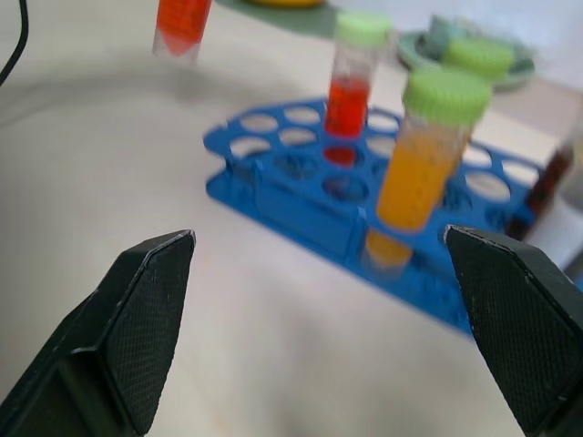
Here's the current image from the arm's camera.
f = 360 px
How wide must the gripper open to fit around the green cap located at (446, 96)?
3.2 cm
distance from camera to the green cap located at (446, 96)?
14.1 cm
